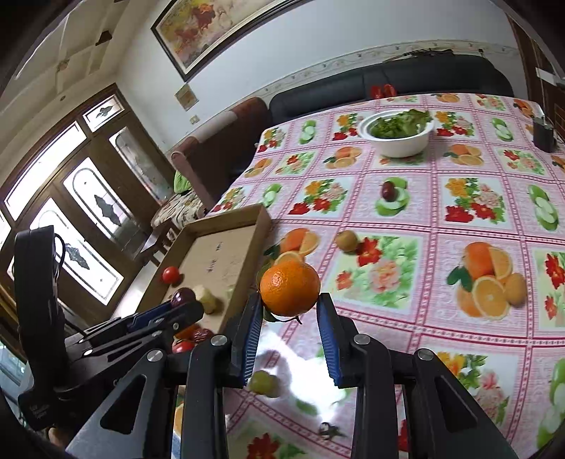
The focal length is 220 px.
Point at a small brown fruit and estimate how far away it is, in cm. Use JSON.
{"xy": [346, 239], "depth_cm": 24.3}
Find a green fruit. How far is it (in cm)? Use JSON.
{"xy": [399, 182], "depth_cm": 29.3}
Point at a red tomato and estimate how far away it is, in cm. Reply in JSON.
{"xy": [171, 274], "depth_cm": 34.8}
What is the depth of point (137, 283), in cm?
246.3
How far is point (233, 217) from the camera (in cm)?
39.0
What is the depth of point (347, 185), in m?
0.34
